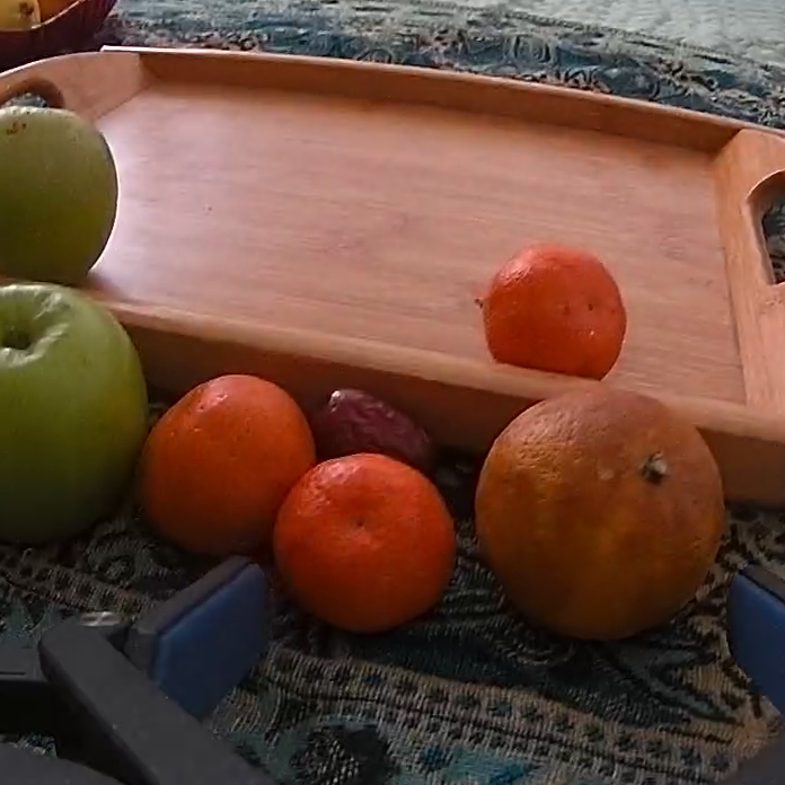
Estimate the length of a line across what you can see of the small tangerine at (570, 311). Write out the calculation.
Actual size: about 3.8 cm
Edges: (482, 297), (627, 321)
Size in pixels = sqrt((627 - 482)^2 + (321 - 297)^2) = 147 px
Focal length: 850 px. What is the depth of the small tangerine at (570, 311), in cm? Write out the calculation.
Distance = focal length * actual size / size in pixels = 850 * 3.8 / 147 = 22.0 cm
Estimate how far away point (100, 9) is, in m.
0.513
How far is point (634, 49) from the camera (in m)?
0.595
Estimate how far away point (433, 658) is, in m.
0.162
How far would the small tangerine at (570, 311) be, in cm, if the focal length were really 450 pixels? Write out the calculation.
Distance = focal length * actual size / size in pixels = 450 * 3.8 / 147 = 11.6 cm
